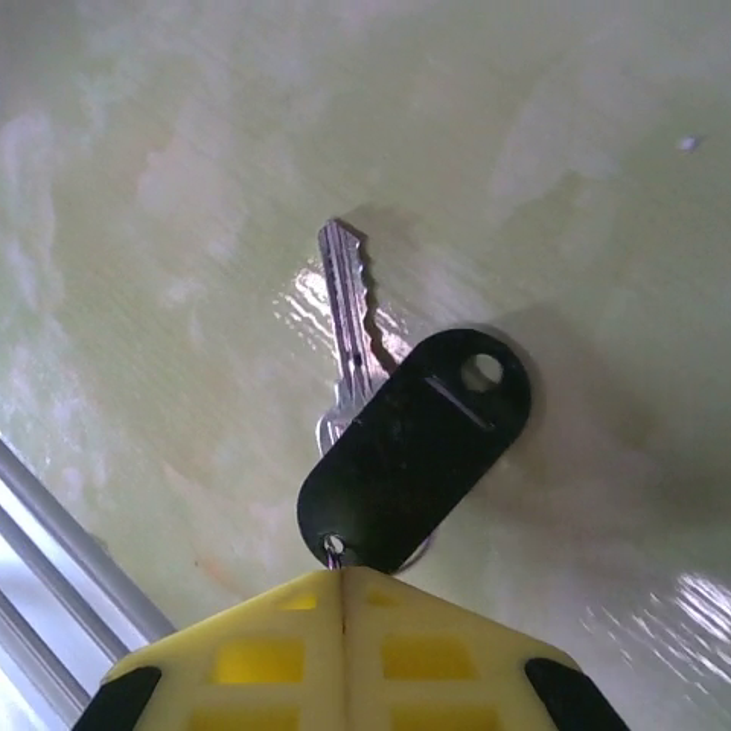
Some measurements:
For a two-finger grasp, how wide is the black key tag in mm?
22
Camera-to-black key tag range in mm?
97
